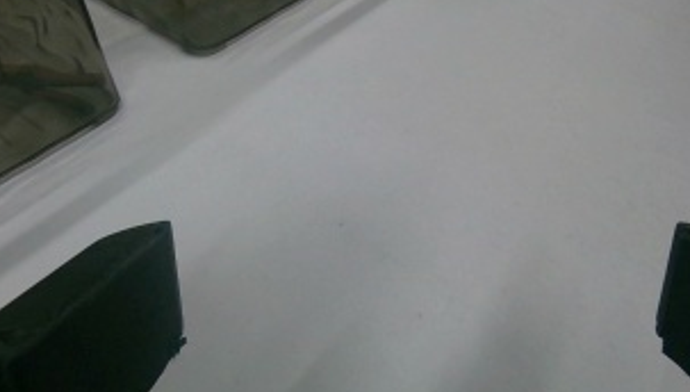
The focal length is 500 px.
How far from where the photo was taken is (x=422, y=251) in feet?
0.52

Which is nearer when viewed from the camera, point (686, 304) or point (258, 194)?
point (686, 304)

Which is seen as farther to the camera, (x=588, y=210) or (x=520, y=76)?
(x=520, y=76)

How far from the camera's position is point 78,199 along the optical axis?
0.545ft

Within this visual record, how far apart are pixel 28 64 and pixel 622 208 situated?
20.3 centimetres

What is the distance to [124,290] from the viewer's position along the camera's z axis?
7.3cm

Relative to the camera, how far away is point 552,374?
135 millimetres

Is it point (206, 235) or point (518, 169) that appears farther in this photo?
point (518, 169)

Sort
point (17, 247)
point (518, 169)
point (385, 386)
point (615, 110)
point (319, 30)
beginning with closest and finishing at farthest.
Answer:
point (385, 386) → point (17, 247) → point (518, 169) → point (615, 110) → point (319, 30)

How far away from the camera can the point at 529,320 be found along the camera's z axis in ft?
0.48

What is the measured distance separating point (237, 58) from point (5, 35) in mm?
88

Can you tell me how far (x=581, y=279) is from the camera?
0.15 metres

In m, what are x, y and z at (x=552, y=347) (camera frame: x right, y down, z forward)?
(0.061, 0.044, 0.140)

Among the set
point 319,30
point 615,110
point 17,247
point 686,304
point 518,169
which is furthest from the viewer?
point 319,30

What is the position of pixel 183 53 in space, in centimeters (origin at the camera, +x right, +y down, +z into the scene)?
(-6.9, -6.1, 21.7)

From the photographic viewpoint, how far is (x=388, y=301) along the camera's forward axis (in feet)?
0.48

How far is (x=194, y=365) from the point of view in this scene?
0.438 feet

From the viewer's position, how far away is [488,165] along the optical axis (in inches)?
7.27

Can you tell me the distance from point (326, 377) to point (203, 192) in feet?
0.25

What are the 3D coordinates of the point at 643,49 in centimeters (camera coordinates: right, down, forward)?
(15.0, -7.4, 24.1)

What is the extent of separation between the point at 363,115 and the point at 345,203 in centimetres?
4.6

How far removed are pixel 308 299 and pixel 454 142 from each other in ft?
0.28

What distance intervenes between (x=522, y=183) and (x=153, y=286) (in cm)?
13.9
